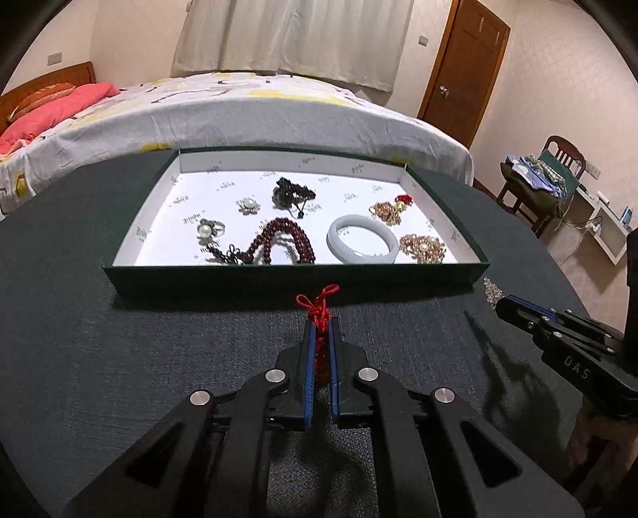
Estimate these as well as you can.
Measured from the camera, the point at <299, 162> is 30.7 cm away.
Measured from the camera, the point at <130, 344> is 12.1 cm away.
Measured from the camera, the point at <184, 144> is 40.3 cm away.
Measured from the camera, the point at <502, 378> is 15.3 cm away.
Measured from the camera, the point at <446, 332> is 17.9 cm away.
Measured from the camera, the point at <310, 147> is 47.9 cm away.
